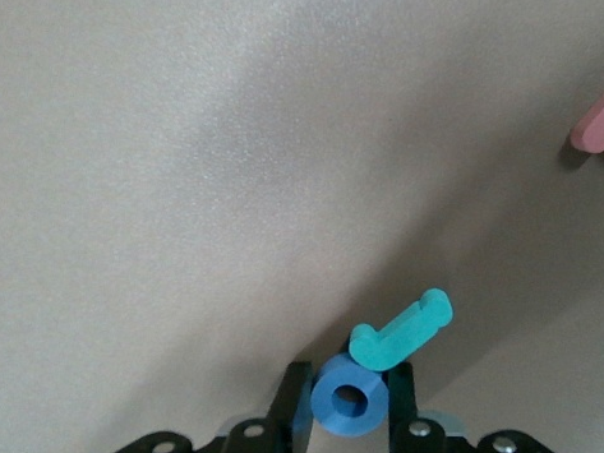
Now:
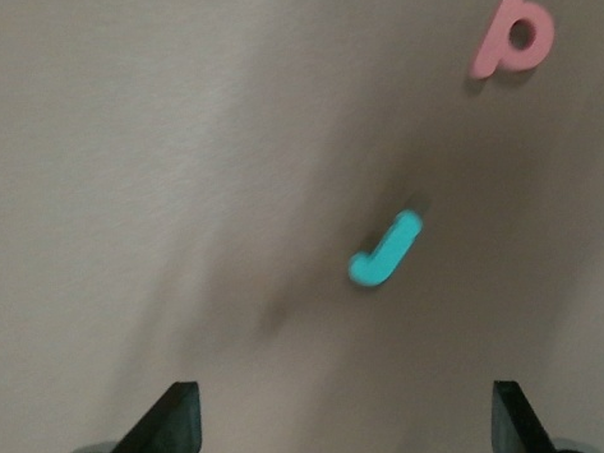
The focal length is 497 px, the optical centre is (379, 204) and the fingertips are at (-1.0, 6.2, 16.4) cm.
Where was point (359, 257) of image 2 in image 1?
[365, 330]
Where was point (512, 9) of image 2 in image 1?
out of view
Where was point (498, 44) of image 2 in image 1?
out of view
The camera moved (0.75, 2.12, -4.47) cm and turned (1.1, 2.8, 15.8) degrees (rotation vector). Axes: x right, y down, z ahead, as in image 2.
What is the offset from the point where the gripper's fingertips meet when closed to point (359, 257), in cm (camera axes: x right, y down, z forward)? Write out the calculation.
Match in image 1: (365, 330)
Lens distortion: small
With the camera's turn undone = (365, 330) rotated by (-1.1, -2.8, -15.8) degrees = (377, 343)
Parallax in y = 343 - 257 = 86 px
Pixels from centre = 343 - 204 = 139 px
Depth = (focal length * move down - pixels from centre * move ahead) / parallax = (497 * 2.12 - 139 * (-4.47)) / 86 = (1053.64 - (-621.33)) / 86 = 1674.97 / 86 = 19.5 cm
Right of the camera = (x - centre x) * depth / focal length = (359 - 379) * 19.5 / 497 = -0.8 cm
Down from the camera = (y - centre y) * depth / focal length = (257 - 204) * 19.5 / 497 = 2.1 cm
From the fingertips = (right, down, depth) - fingertips = (-0.8, 2.1, 19.5) - (-1.0, 6.2, 16.4) = (0.2, -4.1, 3.1) cm
Would the fingertips close on that exact spot? no
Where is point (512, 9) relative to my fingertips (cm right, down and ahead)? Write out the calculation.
Match in image 1: out of view, so can't triangulate
Estimated depth ~ 18.3 cm
Right of the camera ~ 5.0 cm
Down from the camera ~ -7.3 cm
From the fingertips = (right, down, depth) - fingertips = (5.0, -7.3, 18.3) - (-1.0, 6.2, 16.4) = (6.0, -13.5, 1.9) cm
Would the fingertips close on that exact spot? no
